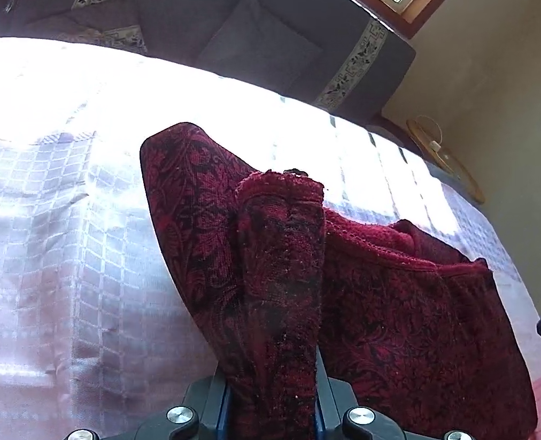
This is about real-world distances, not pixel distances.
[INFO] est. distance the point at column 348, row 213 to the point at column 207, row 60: 0.889 metres
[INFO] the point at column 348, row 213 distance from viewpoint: 0.345 metres
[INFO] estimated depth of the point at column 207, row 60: 0.993 metres
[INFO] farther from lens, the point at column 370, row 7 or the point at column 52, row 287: the point at column 370, row 7
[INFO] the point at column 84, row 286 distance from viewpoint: 0.140 metres
